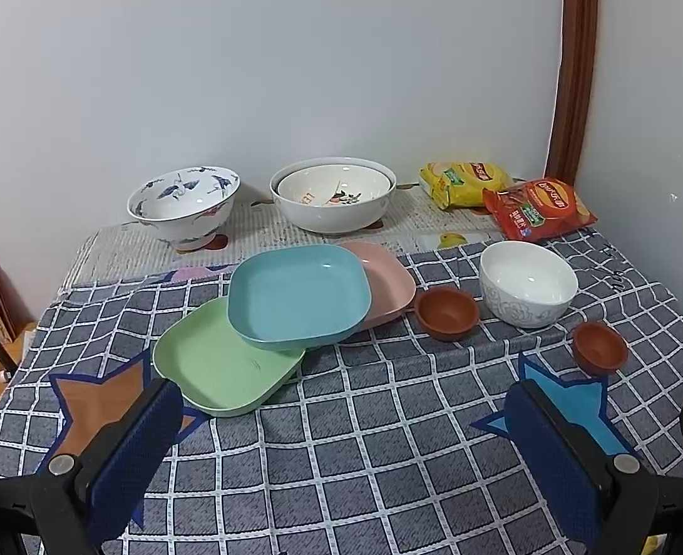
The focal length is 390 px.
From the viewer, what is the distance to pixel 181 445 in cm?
30.6

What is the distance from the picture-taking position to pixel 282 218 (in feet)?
2.078

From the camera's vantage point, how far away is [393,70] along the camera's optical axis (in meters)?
0.604

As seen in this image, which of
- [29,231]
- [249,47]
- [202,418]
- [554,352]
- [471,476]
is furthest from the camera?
[29,231]

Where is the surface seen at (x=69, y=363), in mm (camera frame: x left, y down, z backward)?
(309, 98, -350)

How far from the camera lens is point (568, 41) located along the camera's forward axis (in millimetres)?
589

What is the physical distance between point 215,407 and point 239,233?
32.5 cm

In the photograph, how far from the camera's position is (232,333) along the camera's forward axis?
407 millimetres

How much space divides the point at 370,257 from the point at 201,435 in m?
0.301

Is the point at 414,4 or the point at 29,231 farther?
the point at 29,231

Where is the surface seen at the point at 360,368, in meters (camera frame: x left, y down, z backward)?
(-0.018, 0.085, -0.354)

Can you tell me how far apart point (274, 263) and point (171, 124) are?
0.344 m

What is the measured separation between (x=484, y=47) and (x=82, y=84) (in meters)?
0.732

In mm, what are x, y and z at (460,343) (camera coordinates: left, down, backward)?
(-128, 72, -399)

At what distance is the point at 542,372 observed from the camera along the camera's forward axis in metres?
0.358

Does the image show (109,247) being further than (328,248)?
Yes

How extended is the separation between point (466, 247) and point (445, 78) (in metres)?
0.340

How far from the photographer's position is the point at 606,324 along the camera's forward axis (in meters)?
0.405

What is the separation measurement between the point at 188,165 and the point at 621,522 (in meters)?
0.695

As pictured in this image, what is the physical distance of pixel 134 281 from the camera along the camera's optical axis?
0.488 meters

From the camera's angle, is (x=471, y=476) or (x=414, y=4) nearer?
(x=471, y=476)

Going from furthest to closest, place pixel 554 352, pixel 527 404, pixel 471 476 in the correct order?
pixel 554 352
pixel 471 476
pixel 527 404

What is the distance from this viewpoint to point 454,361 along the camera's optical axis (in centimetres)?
36.3
